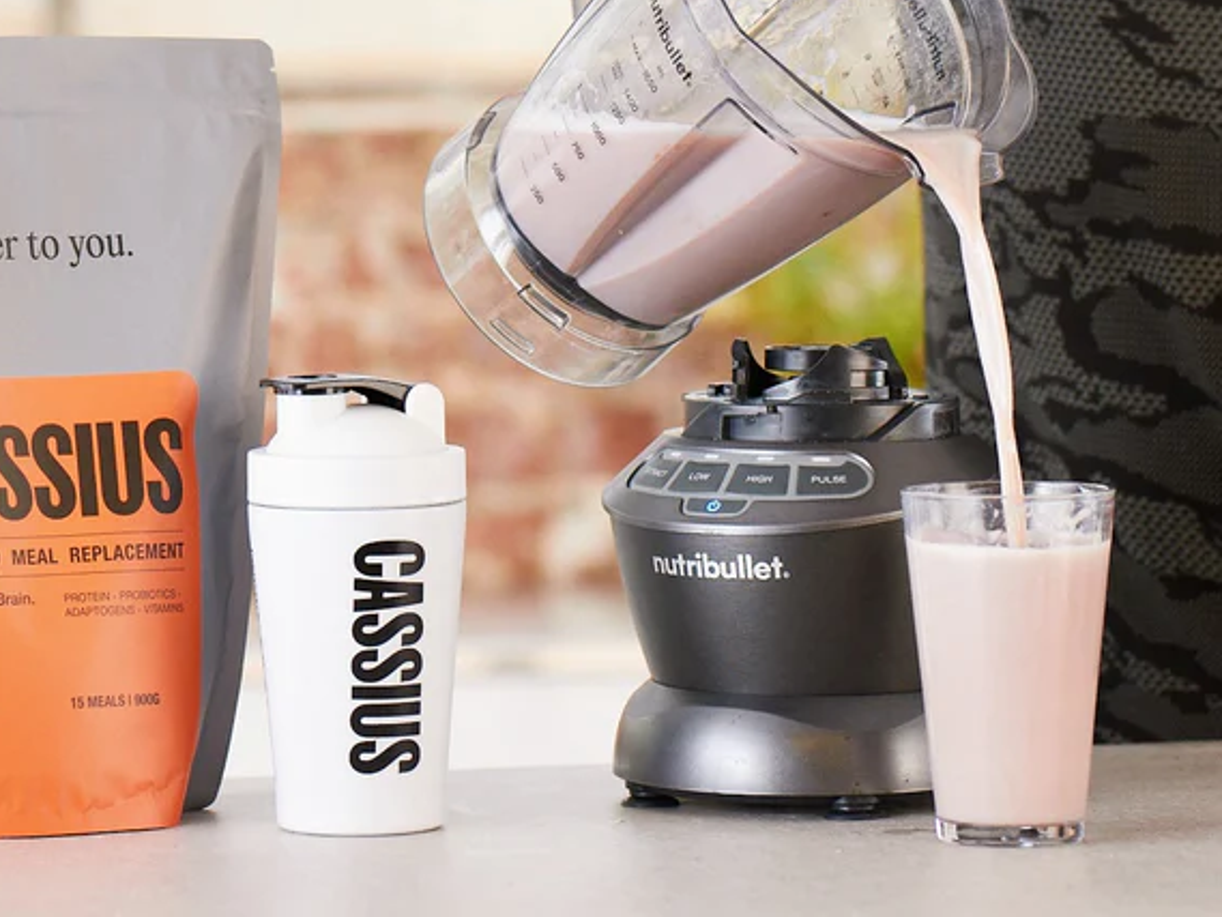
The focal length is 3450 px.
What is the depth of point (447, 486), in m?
1.383
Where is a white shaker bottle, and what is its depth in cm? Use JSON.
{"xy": [357, 600], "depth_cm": 137.1}
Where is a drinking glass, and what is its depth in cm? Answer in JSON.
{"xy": [1008, 653], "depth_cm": 134.8}
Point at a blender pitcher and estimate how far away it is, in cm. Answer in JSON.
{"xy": [722, 97], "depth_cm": 139.3}
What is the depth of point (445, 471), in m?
1.382
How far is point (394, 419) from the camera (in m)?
1.377
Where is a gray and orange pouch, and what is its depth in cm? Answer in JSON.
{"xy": [18, 413], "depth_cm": 140.2}
